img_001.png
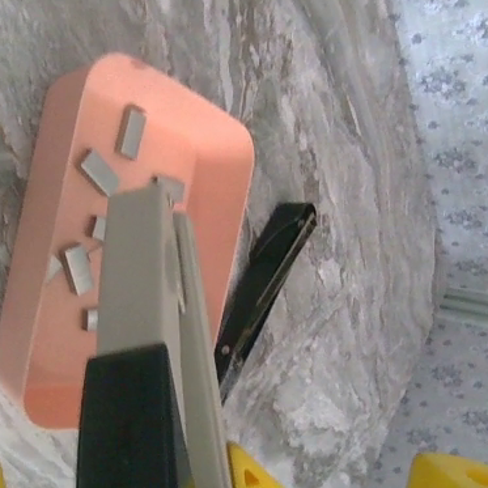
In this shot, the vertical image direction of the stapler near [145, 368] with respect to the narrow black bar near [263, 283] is down.
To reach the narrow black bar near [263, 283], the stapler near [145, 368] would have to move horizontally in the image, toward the right.
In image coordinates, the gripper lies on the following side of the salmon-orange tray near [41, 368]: right.
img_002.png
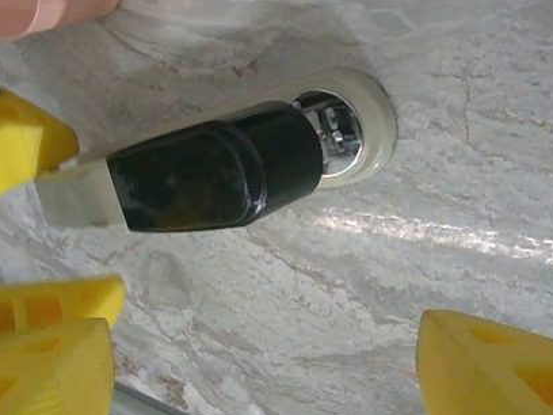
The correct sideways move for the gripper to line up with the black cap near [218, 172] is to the left.
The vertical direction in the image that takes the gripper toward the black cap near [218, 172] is up.
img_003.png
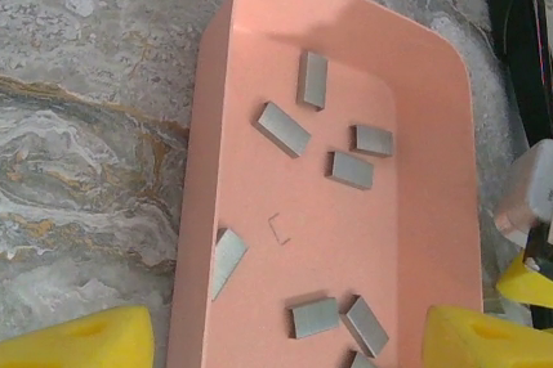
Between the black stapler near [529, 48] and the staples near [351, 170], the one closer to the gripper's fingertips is the staples.
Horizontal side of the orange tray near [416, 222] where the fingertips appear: left
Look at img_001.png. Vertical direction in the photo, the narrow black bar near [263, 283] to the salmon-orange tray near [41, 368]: down.
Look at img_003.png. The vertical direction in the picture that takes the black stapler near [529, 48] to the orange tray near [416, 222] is down.
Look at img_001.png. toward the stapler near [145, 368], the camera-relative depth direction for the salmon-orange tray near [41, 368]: closer
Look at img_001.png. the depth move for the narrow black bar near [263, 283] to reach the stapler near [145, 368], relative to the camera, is closer
